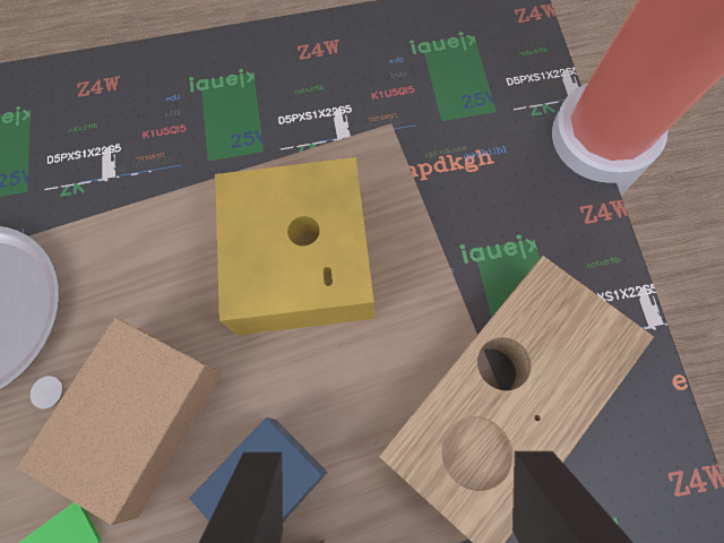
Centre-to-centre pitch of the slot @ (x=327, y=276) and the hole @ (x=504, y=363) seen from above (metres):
0.14
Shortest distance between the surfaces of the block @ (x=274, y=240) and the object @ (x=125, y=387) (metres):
0.03
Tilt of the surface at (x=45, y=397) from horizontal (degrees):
0
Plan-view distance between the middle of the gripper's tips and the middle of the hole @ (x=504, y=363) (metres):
0.10
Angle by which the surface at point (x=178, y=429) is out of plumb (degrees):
0
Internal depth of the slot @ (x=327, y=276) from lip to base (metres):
0.01
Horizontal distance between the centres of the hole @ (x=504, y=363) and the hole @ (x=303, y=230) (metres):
0.17
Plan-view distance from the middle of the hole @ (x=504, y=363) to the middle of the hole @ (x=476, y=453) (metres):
0.06
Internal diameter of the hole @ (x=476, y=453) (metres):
0.05
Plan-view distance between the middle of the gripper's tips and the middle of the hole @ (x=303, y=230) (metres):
0.17
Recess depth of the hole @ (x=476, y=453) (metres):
0.01
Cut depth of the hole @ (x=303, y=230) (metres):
0.03
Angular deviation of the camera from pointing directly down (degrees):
18
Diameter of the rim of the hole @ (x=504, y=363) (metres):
0.04
